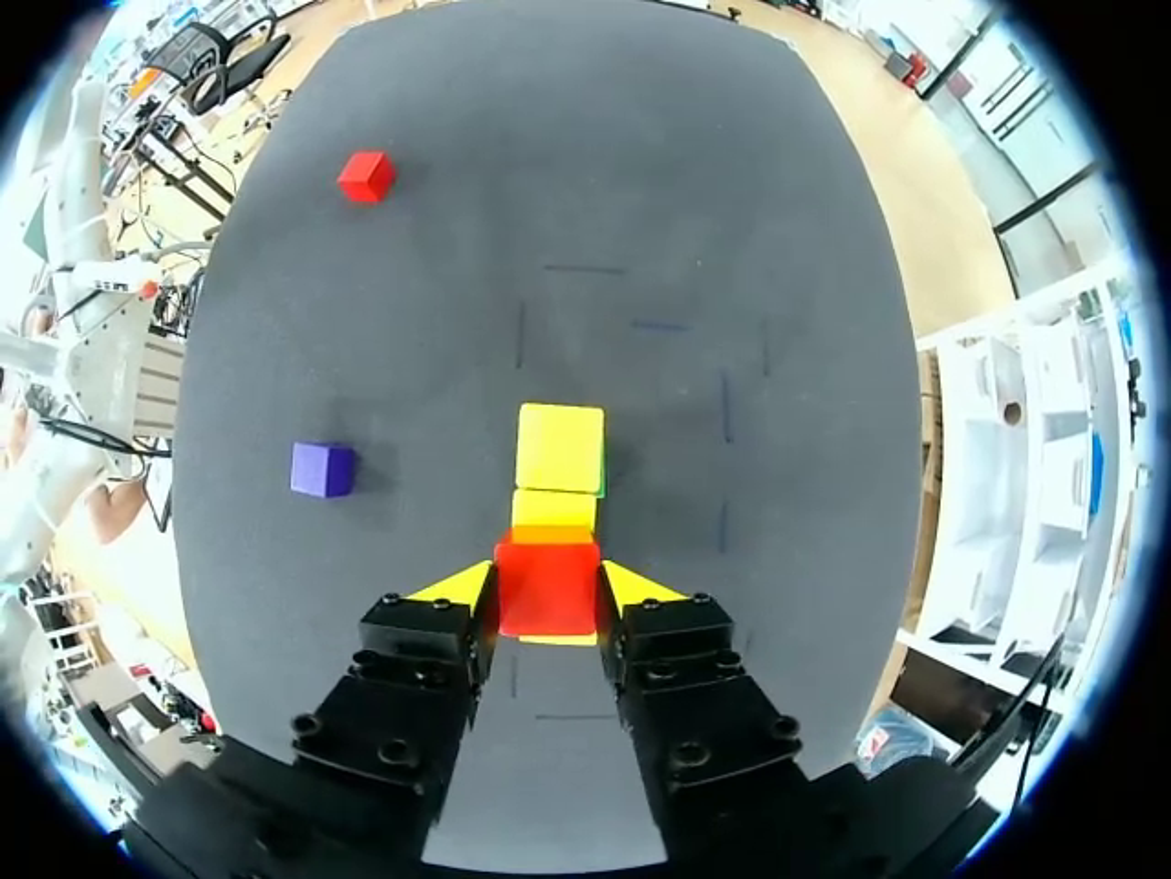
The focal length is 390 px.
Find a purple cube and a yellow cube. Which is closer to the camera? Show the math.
Purple cube: at (322, 467), depth ≈ 19.4 cm
Yellow cube: at (558, 438), depth ≈ 13.8 cm
Comparison: 13.8 < 19.4
Answer: yellow cube
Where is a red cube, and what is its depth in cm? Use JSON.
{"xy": [368, 174], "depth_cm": 21.2}
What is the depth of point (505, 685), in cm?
21.2
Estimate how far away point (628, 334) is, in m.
0.23
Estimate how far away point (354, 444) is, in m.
0.23
